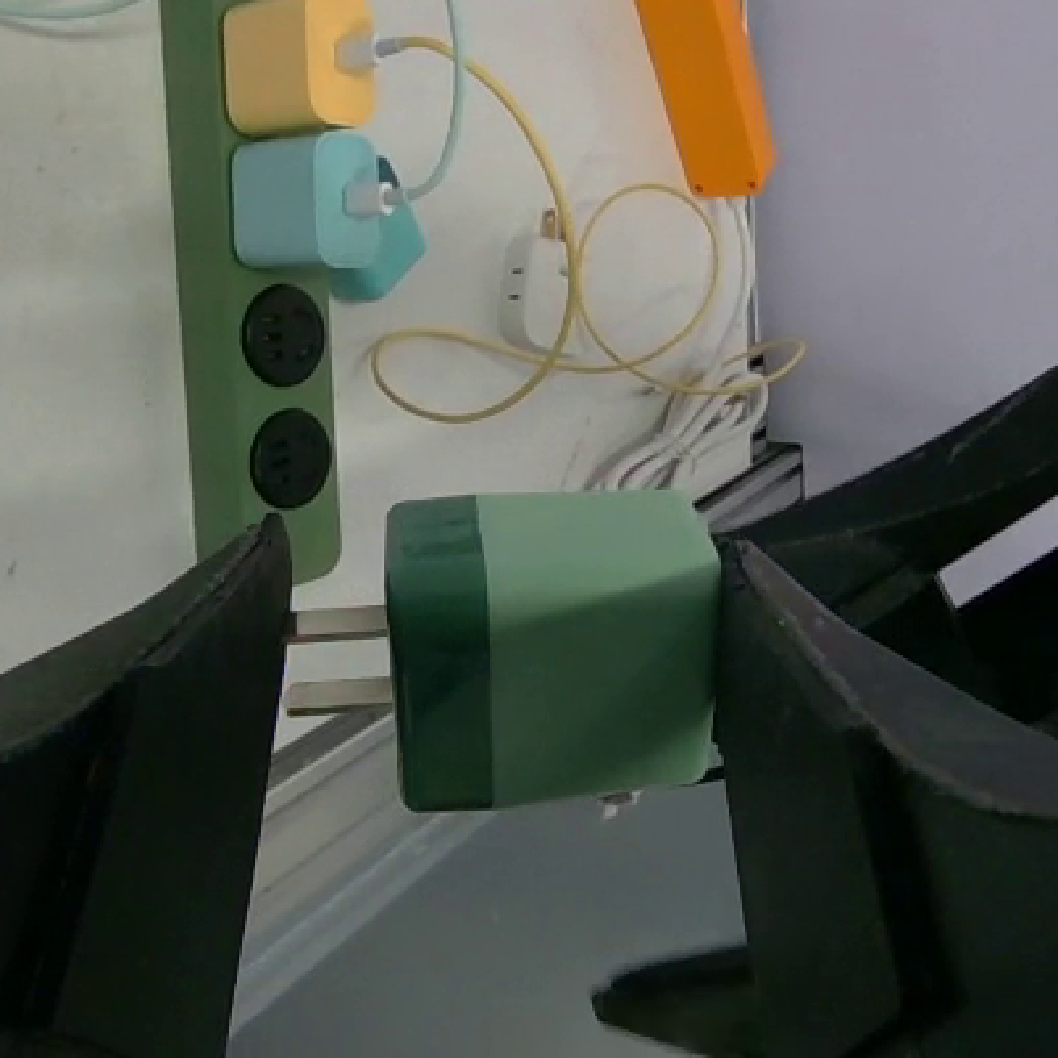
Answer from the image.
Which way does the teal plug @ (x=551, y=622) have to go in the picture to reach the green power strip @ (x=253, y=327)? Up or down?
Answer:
up
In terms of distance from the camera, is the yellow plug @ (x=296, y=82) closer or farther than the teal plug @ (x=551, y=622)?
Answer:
farther
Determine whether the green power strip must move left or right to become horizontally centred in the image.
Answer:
right
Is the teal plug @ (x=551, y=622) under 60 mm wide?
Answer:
yes
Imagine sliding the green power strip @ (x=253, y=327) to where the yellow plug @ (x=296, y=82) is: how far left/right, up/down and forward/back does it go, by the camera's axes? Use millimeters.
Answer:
24 to the right, 72 up, 39 back
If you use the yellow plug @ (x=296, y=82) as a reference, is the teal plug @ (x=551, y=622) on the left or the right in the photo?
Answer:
right
